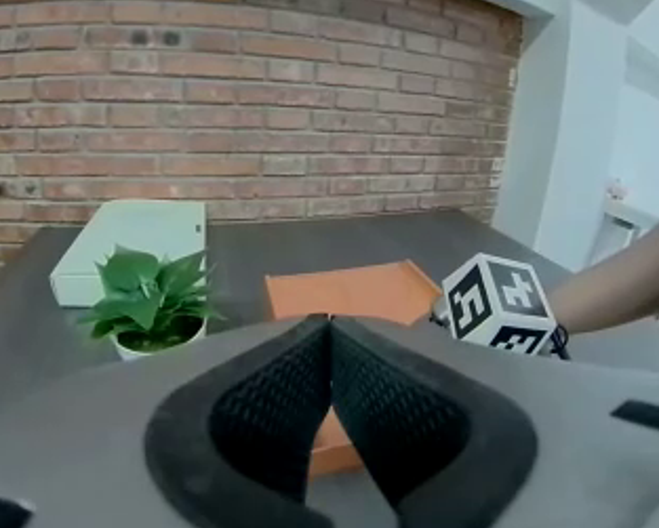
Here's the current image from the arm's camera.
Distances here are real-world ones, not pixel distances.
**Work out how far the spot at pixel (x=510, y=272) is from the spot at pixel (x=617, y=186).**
The distance is about 1668 mm.

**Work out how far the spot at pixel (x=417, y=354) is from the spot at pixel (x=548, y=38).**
The distance is about 1166 mm.

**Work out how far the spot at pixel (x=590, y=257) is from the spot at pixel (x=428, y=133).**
The distance is about 1429 mm.

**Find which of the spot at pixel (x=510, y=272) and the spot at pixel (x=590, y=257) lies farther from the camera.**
The spot at pixel (x=590, y=257) sits farther back.

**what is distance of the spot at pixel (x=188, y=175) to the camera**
Around 724 mm.

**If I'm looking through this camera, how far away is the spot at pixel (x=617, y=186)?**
About 1264 mm from the camera.

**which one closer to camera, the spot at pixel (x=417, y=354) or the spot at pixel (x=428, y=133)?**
That would be the spot at pixel (x=417, y=354).

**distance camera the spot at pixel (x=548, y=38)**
Around 716 mm.

